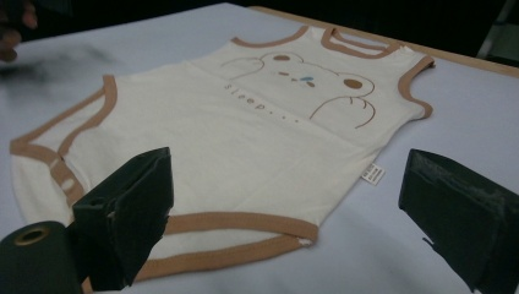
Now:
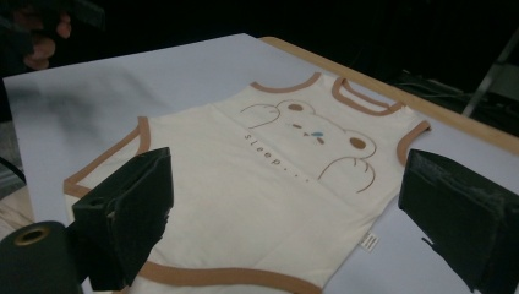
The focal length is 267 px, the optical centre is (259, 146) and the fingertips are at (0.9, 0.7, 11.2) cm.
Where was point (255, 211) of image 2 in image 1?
[235, 154]
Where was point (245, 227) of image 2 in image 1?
[223, 170]
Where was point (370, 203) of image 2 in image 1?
[372, 136]
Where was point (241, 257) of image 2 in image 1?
[218, 201]
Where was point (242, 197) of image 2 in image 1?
[221, 142]
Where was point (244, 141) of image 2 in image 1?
[223, 91]
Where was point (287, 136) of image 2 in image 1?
[272, 83]
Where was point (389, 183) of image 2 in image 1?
[392, 116]
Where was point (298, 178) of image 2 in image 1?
[286, 119]
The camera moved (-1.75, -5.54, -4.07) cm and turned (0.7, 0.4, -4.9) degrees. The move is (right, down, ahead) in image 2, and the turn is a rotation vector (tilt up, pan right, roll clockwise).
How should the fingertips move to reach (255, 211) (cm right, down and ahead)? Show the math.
In image 1: (235, 154)
Lens distortion: small
With the camera's turn undone = (235, 154) rotated by (-0.7, -0.4, 4.9) degrees = (232, 155)
Shift in y = 155 − 211 = -56 px
Pixels from centre = 155 − 146 = 9 px
Depth = (focal length × move down − pixels from centre × move ahead) / shift = (267 × (-5.54) − 9 × (-4.07)) / (-56) = (-1479.18 − (-36.63)) / (-56) = -1442.55 / (-56) = 25.8 cm
Right of the camera = (x − centre x) × depth / focal length = (255 − 259) × 25.8 / 267 = -0.4 cm
Down from the camera = (y − centre y) × depth / focal length = (211 − 146) × 25.8 / 267 = 6.3 cm
Offset = (right, down, depth) − fingertips = (-0.4, 6.3, 25.8) − (0.9, 0.7, 11.2) = (-1.3, 5.6, 14.6) cm
Is that point where the fingertips would close? no
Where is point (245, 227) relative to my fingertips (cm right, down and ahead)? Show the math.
In image 1: (223, 170)
Lens distortion: small
With the camera's turn undone = (223, 170) rotated by (-0.7, -0.4, 4.9) degrees = (219, 170)
Shift in y = 170 − 227 = -57 px
Pixels from centre = 170 − 146 = 24 px
Depth = (focal length × move down − pixels from centre × move ahead) / shift = (267 × (-5.54) − 24 × (-4.07)) / (-57) = (-1479.18 − (-97.68)) / (-57) = -1381.5 / (-57) = 24.2 cm
Right of the camera = (x − centre x) × depth / focal length = (245 − 259) × 24.2 / 267 = -1.3 cm
Down from the camera = (y − centre y) × depth / focal length = (227 − 146) × 24.2 / 267 = 7.3 cm
Offset = (right, down, depth) − fingertips = (-1.3, 7.3, 24.2) − (0.9, 0.7, 11.2) = (-2.2, 6.6, 13.0) cm
Is that point where the fingertips would close? no
